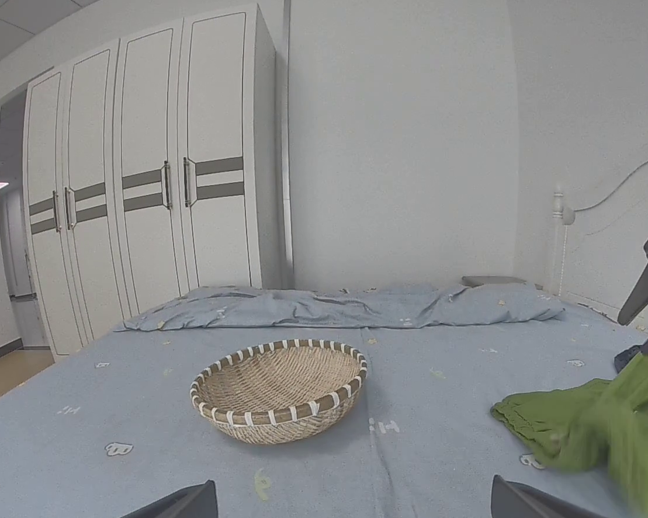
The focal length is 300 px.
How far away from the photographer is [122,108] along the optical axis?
4.752 feet

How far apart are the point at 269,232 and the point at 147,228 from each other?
64.4 centimetres

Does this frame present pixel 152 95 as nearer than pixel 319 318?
No

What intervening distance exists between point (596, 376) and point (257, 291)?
116.9cm

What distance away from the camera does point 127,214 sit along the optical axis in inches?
58.59

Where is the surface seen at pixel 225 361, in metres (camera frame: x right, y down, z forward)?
(-0.183, 0.178, 0.521)

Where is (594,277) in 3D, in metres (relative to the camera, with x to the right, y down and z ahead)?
(1.201, 0.012, 1.061)

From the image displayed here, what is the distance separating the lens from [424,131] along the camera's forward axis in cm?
189.9

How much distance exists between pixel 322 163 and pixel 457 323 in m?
1.40

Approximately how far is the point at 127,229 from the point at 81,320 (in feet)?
2.17

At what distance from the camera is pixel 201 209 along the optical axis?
4.829 ft

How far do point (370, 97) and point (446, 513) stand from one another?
2134 millimetres

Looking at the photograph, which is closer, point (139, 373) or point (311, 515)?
point (311, 515)

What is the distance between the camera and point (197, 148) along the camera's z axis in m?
1.45

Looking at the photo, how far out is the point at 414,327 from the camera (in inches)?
34.52

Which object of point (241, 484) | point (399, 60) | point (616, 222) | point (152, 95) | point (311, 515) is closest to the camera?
point (311, 515)

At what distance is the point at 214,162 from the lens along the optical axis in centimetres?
145.4

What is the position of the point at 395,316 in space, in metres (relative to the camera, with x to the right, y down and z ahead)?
(0.222, 0.174, 0.920)

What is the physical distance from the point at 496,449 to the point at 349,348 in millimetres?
291

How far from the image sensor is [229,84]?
1.42 metres

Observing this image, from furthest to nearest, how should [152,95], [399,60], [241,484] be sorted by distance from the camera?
[399,60] > [152,95] > [241,484]

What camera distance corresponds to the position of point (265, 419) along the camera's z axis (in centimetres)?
32.3

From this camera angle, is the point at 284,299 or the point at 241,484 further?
the point at 284,299
